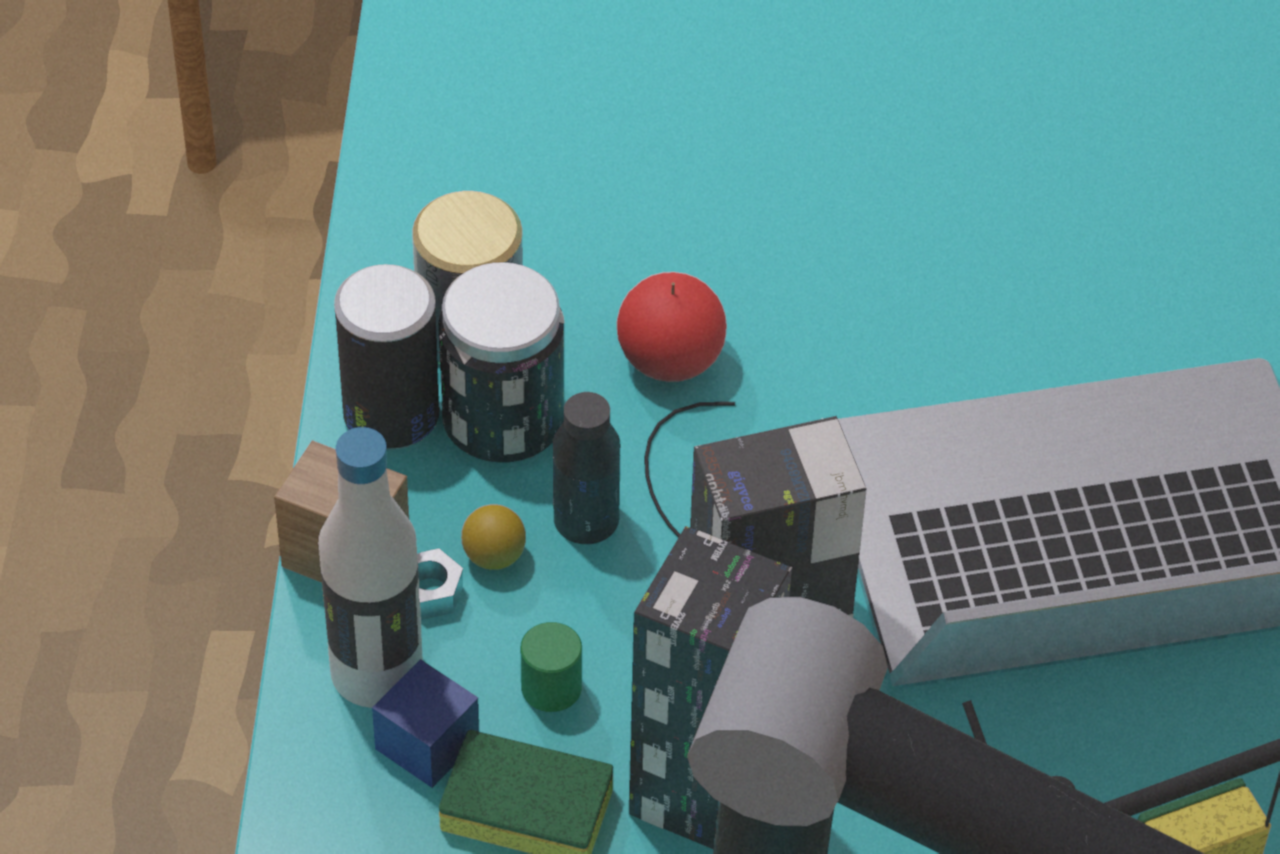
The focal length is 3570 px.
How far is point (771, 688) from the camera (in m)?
1.58
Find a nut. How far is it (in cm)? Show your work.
Pixel: (444, 573)
Opposite edges: (439, 549), (442, 614)
Apparent size = √((442 − 439)² + (614 − 549)²) = 65 px
Real size ≈ 4.4 cm
Distance = focal length × real size ÷ apparent size = 3570 × 4.4 ÷ 65 = 241.7 cm
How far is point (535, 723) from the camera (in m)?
2.28
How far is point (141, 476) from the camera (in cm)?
316.4
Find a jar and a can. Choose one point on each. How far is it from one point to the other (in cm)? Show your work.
Jar: pixel (502, 362), depth ≈ 233.0 cm
Can: pixel (388, 353), depth ≈ 233.3 cm
Difference in the image plane ≈ 7.5 cm
Depth difference = 233.3 − 233.0 = 0.3 cm
Total distance = √(difference in the image plane² + depth difference²) = √(7.5² + 0.3²) = 7.5 cm
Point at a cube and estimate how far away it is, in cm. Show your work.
Pixel: (424, 722)
Opposite edges: (396, 762), (452, 680)
Apparent size = √((452 − 396)² + (762 − 680)²) = 99 px
Real size ≈ 6.4 cm
Distance = focal length × real size ÷ apparent size = 3570 × 6.4 ÷ 99 = 230.8 cm
